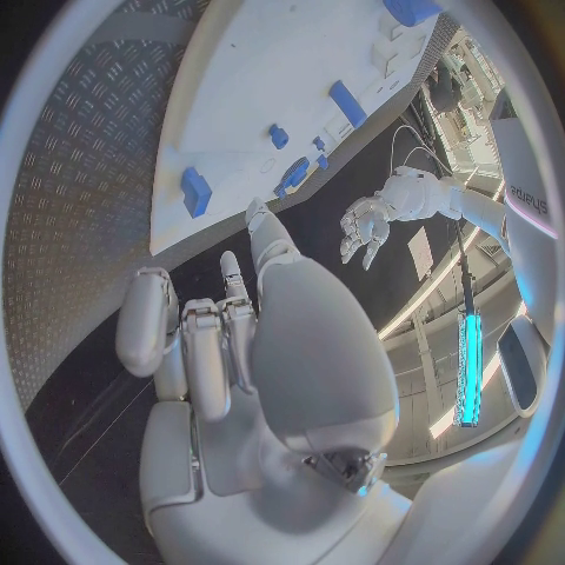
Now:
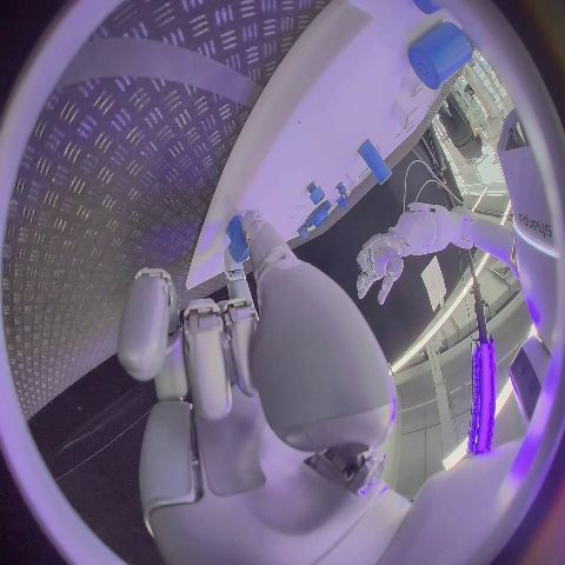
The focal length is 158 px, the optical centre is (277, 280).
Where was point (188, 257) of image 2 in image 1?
[146, 218]
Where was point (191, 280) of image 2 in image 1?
[154, 245]
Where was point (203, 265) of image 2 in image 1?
[164, 226]
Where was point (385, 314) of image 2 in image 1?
[370, 280]
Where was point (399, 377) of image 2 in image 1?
[386, 344]
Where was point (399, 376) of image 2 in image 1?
[386, 343]
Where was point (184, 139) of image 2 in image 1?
[117, 90]
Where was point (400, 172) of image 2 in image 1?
[387, 136]
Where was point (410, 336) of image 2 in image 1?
[395, 303]
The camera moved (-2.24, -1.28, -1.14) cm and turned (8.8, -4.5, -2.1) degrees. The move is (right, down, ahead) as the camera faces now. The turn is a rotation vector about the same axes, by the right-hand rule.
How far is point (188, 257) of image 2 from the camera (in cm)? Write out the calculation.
In image 1: (146, 218)
Lens distortion: too large to triangulate
Depth ≈ 13.1 cm
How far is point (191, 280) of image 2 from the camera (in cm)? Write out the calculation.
In image 1: (154, 245)
Lens distortion: too large to triangulate
Depth ≈ 16.7 cm
